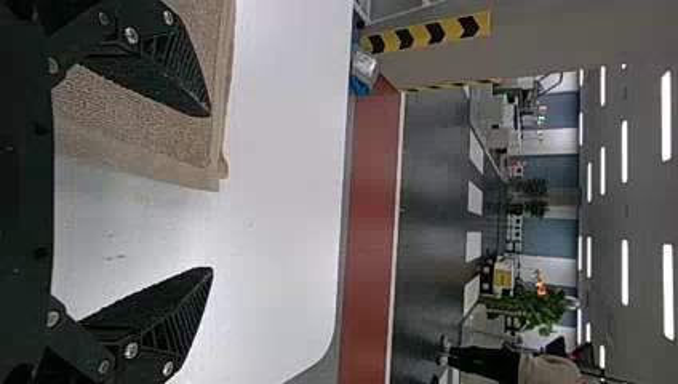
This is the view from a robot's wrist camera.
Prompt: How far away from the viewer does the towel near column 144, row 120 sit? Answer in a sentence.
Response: I'd say 0.22 m.

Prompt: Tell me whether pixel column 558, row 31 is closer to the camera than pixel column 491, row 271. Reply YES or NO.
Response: YES

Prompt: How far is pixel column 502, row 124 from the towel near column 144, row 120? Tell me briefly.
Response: About 7.53 m, straight-line.

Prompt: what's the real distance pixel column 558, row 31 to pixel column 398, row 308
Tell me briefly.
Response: Roughly 2.35 m in a straight line.

